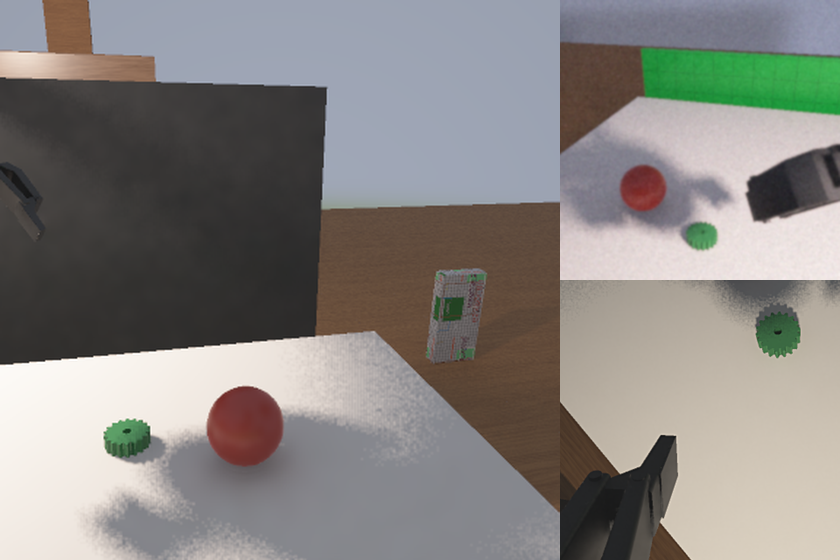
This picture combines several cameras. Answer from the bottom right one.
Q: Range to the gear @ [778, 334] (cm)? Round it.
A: 36
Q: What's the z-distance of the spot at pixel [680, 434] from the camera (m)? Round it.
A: 0.36
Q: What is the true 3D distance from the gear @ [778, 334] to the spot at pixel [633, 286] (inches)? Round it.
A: 6
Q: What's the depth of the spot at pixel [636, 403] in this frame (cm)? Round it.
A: 38
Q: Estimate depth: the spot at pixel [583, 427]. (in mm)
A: 387
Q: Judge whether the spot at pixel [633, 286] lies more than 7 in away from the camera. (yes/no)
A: Yes
